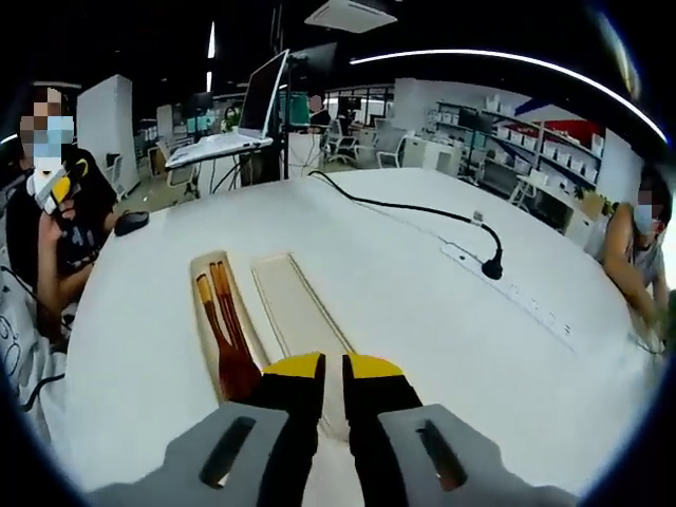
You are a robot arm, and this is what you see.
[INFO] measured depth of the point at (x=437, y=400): 0.137 m
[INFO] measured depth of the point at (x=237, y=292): 0.226 m
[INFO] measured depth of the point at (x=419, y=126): 4.507 m
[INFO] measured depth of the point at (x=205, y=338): 0.176 m
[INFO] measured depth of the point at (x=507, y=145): 3.079 m
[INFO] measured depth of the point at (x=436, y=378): 0.155 m
